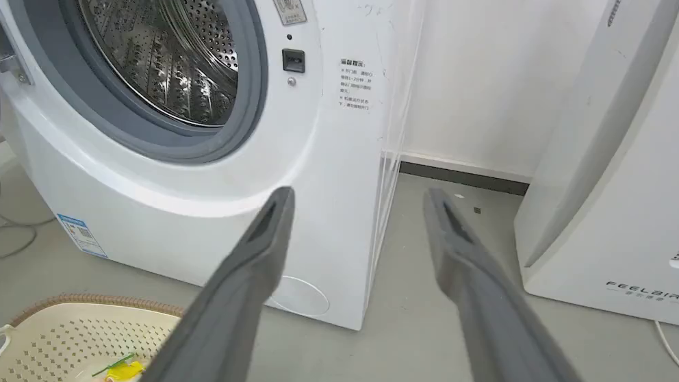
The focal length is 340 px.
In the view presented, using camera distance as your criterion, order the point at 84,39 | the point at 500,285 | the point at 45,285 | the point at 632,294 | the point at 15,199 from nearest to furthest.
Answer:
the point at 500,285
the point at 84,39
the point at 632,294
the point at 45,285
the point at 15,199

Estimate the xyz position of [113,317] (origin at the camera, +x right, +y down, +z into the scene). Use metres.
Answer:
(-0.339, 0.191, 0.518)

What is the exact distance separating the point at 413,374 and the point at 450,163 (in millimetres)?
566

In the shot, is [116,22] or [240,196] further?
[116,22]

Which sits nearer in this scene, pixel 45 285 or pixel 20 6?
pixel 20 6

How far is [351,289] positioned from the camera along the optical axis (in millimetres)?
519

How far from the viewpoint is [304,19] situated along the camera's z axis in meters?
0.306

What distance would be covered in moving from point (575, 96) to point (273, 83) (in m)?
0.514

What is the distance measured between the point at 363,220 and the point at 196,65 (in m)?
0.541

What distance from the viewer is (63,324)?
0.518 m

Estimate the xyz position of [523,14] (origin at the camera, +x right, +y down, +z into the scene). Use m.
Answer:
(0.381, -0.367, 0.663)

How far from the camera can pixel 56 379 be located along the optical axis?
531 mm

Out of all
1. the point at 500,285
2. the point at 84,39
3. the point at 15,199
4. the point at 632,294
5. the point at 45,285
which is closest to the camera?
the point at 500,285

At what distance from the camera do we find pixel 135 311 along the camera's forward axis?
504 millimetres

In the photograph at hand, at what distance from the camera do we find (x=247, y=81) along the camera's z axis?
0.360 metres

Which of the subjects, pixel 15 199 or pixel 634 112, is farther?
pixel 15 199

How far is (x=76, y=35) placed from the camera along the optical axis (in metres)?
0.478

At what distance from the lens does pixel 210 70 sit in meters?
0.713

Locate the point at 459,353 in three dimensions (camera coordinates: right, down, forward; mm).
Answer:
(212, 286, 592)

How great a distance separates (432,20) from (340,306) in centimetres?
62.8

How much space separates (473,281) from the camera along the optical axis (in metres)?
0.078

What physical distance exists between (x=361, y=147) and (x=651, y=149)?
381 mm

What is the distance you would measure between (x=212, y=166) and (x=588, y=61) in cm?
60.8
